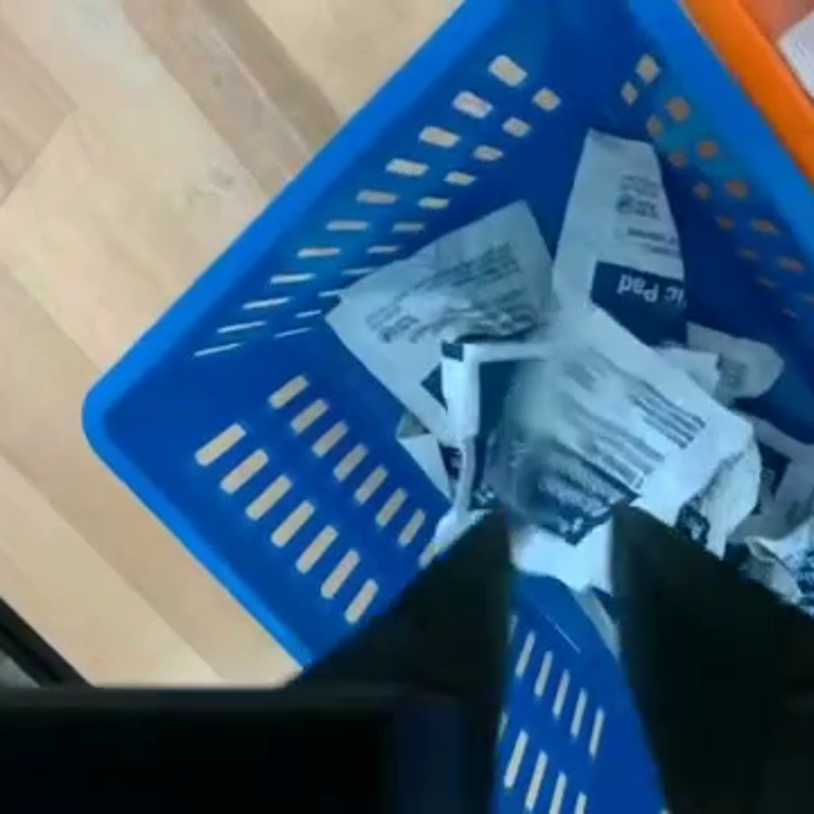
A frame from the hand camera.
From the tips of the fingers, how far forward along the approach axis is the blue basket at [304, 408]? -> In the pointing direction, the distance still to close between the jaws and the blue basket at [304, 408] is 0.058 m.
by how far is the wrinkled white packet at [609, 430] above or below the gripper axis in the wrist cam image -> The up/down move of the end effector in its own frame that lines it up with the wrinkled white packet at [609, 430] is 0.006 m up.
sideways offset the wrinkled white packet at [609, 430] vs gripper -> The left/right displacement of the wrinkled white packet at [609, 430] relative to the tool tip is 0.011 m right.
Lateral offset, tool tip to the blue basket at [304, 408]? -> Lining my fingers up with the blue basket at [304, 408] takes a sideways move of 0.052 m left.
